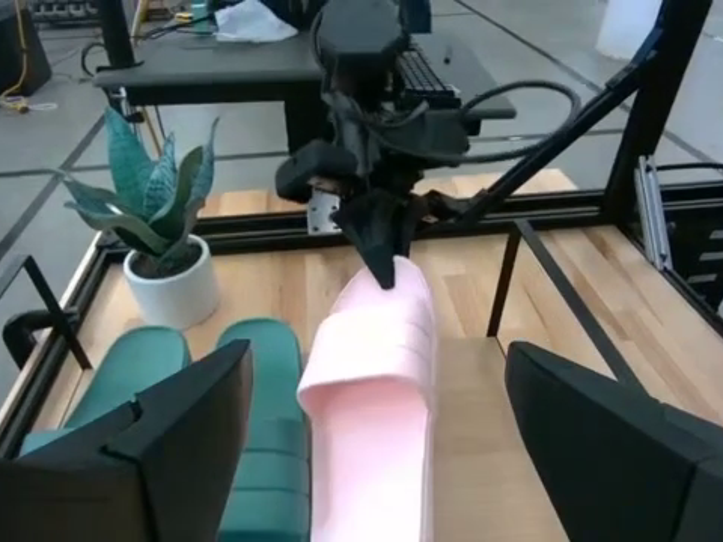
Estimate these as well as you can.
Question: What's the range from the camera to the held pink slide at (371,369) in cm? No need to be exact. Leave out the unit.
Answer: 34

Question: Would you say the point at (300,154) sits under 80 cm away from the camera?
Answer: Yes.

Question: Which lies at a shorter distance from the camera: the point at (357,365) or the point at (157,54)?
Answer: point at (357,365)

Question: how far behind the point at (550,362), depth-wise, is the point at (348,107) in cm? No need to be exact. Leave out the unit.
Answer: 32

Question: Can you tell if the point at (26,89) is closer to the camera than the point at (89,462)?
Answer: No.

Question: Estimate the true distance between the held pink slide at (371,369) and the point at (357,365). (Unit: cm) No need to be exact. Leave out the unit.
Answer: 1

